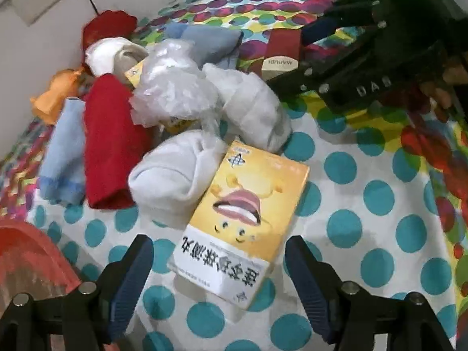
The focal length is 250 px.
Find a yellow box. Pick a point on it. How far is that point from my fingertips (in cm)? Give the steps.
Where the fingertips would meet: pixel (218, 235), depth ~ 13.1 cm
Yellow box: pixel (227, 248), depth ~ 12.2 cm
Ahead = object depth - fingertip depth = 12.2 - 13.1 = -0.9 cm
Right of the fingertips ~ 0.5 cm
Down from the fingertips ~ 0.5 cm
Total distance = sqrt(ahead**2 + right**2 + down**2) = sqrt((-0.9)**2 + 0.5**2 + 0.5**2) = 1.1 cm
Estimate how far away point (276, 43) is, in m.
0.18
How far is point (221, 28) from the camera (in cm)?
19.6
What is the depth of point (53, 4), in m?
0.22
